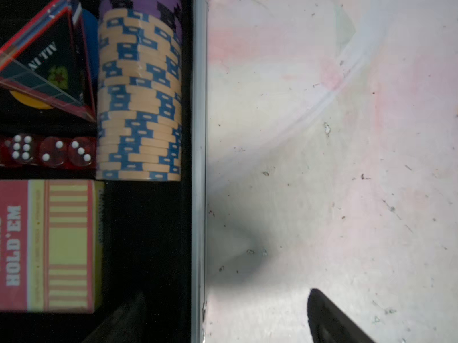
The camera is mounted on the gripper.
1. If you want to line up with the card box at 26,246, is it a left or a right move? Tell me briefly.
It's left for the card box.
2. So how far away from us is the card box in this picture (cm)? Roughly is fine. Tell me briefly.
9 cm.
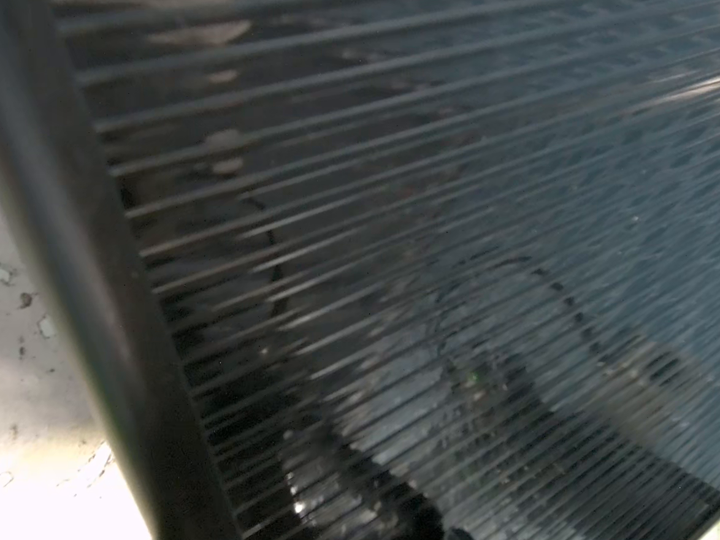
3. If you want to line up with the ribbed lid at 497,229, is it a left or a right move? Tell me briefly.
It's right for the ribbed lid at 497,229.
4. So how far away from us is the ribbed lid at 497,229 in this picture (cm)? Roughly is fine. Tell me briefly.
8 cm.
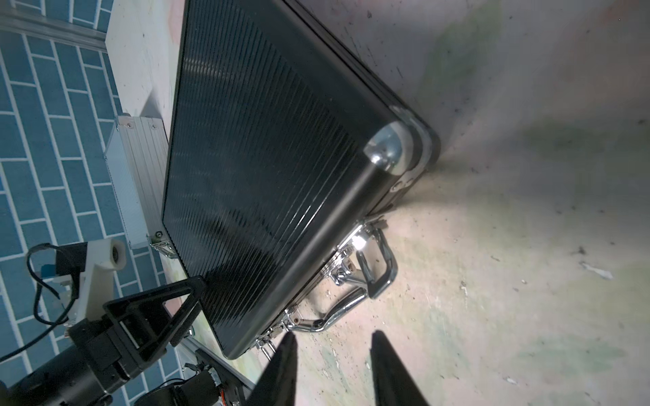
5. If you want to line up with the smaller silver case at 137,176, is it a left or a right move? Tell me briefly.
It's left for the smaller silver case at 137,176.
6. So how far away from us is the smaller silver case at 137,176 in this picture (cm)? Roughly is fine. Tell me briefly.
38 cm.
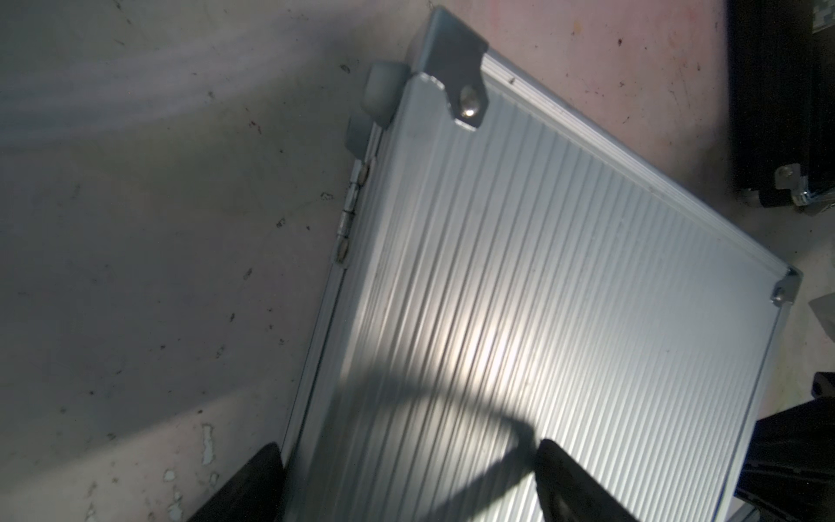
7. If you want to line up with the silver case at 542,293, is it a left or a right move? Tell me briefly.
It's right for the silver case at 542,293.
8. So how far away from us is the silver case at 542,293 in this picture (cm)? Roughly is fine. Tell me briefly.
9 cm.
